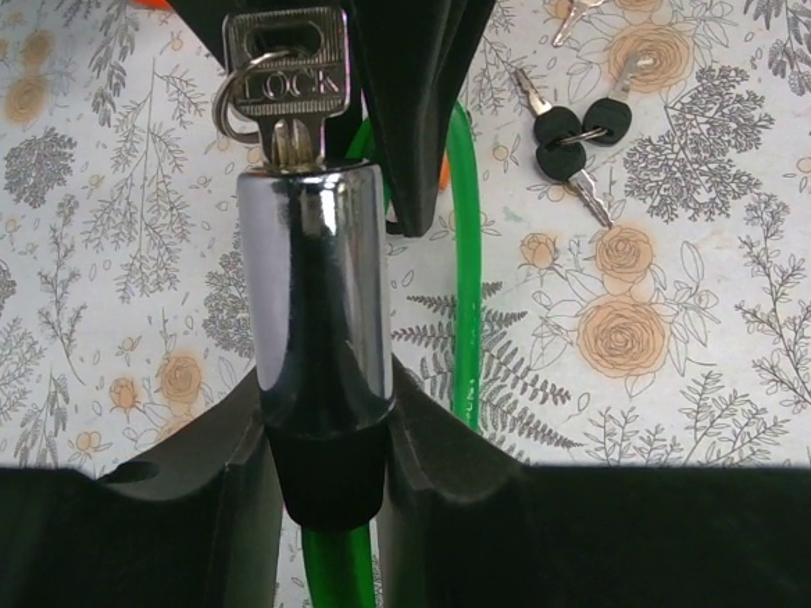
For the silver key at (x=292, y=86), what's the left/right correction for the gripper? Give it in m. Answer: 0.005 metres to the left to line up with the silver key at (x=292, y=86).
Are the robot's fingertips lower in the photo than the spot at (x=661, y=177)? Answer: Yes.
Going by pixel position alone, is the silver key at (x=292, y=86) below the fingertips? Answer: No.
